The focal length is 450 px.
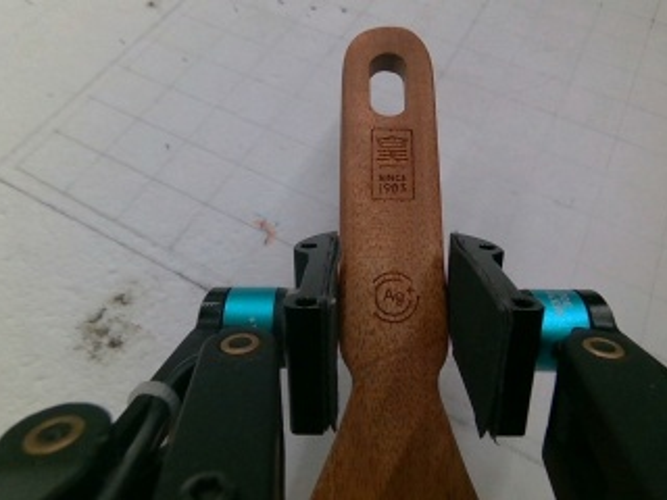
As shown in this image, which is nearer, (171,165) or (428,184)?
(428,184)

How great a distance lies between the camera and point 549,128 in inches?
6.72

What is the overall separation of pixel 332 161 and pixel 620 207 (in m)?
0.102

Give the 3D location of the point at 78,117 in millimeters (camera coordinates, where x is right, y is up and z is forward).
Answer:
(-99, 52, 179)

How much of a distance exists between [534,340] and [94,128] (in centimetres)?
17.4

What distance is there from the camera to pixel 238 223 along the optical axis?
0.505ft

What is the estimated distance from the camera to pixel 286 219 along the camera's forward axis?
6.08 inches

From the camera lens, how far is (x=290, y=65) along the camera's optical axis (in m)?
0.190

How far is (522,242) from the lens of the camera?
0.484 feet

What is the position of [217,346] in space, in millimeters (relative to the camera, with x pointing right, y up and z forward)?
(-17, -14, 68)

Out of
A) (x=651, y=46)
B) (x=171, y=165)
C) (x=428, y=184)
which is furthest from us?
(x=651, y=46)

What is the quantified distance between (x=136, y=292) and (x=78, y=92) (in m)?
0.098

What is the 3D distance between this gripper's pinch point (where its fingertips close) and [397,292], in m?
0.023

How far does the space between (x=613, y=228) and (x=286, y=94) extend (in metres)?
0.131

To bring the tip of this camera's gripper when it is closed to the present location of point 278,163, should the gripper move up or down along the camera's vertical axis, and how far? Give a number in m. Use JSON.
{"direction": "up", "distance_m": 0.039}

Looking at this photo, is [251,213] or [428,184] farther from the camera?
[251,213]

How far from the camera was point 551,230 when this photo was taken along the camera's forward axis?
0.150 m

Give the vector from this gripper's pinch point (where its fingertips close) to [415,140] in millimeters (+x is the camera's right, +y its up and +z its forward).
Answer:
(4, 32, -13)

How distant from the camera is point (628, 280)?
140mm

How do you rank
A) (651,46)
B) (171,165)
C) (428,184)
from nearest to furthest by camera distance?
(428,184), (171,165), (651,46)

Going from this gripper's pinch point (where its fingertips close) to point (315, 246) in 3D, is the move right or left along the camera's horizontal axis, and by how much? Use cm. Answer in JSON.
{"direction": "left", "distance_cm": 1.8}

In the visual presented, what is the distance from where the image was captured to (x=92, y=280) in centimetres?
14.6

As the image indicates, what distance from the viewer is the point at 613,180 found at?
0.159 metres

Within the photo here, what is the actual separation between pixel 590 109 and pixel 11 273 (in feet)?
0.710

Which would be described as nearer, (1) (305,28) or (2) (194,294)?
(2) (194,294)

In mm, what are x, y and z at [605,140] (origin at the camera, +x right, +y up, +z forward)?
(103, 42, 167)

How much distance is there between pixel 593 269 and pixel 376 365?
0.095 m
